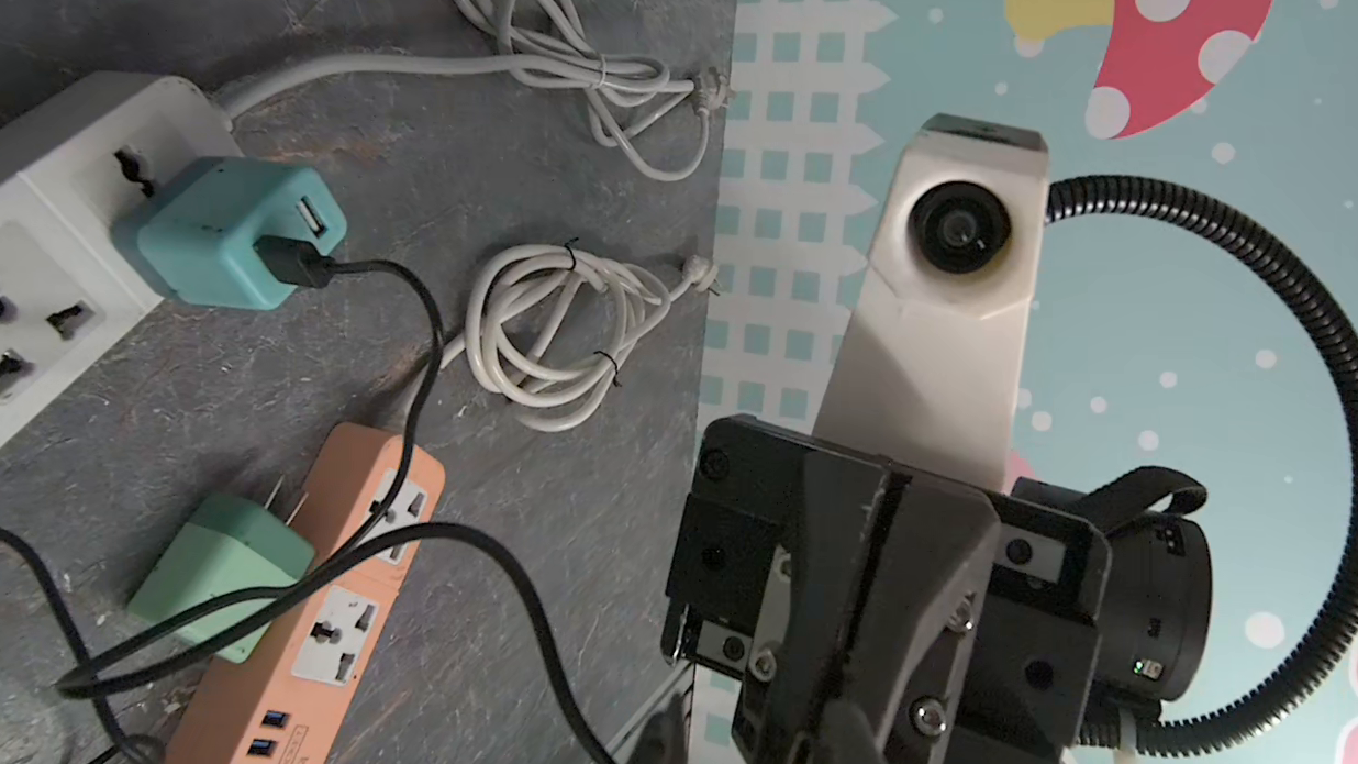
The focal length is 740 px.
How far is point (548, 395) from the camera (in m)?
0.46
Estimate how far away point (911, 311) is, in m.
0.18
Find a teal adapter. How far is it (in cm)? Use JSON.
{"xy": [190, 237], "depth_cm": 20.5}
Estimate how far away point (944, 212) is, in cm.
17.1
